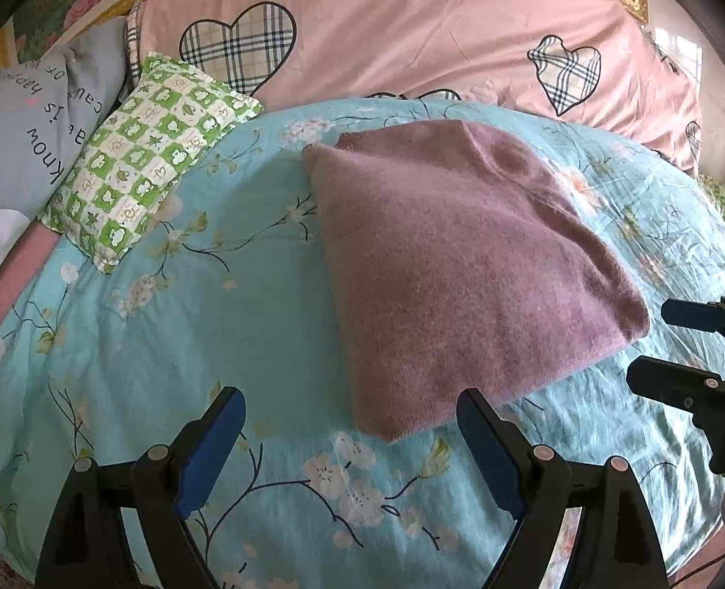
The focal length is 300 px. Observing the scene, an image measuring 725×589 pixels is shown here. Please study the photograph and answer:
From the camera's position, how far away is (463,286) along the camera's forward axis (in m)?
0.151

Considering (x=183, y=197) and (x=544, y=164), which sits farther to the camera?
(x=183, y=197)

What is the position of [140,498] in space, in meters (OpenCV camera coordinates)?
(-0.053, 0.048, 0.043)

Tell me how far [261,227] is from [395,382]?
0.680 ft

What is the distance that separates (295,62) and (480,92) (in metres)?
0.307

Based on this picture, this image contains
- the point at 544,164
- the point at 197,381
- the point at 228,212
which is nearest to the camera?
the point at 197,381

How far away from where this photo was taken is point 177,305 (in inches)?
8.62

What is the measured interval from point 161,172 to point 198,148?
67 millimetres

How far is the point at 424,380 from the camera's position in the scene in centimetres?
13.9

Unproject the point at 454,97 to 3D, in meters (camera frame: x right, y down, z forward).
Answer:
(0.157, -0.331, 0.406)

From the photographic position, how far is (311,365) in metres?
0.184

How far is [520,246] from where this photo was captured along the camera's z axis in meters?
0.164

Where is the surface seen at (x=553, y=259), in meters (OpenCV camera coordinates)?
(0.121, -0.024, 0.161)

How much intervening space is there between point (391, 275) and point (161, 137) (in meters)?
0.390

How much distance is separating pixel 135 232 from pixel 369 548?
1.301 ft

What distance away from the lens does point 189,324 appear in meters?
0.206

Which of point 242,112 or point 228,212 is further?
point 242,112

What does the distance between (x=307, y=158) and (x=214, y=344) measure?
215mm

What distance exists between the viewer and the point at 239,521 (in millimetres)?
118

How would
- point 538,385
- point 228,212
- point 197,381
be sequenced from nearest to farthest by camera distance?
1. point 538,385
2. point 197,381
3. point 228,212

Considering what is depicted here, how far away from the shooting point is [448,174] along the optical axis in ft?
0.767

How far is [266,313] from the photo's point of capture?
0.211 m

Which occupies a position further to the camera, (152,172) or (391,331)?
(152,172)
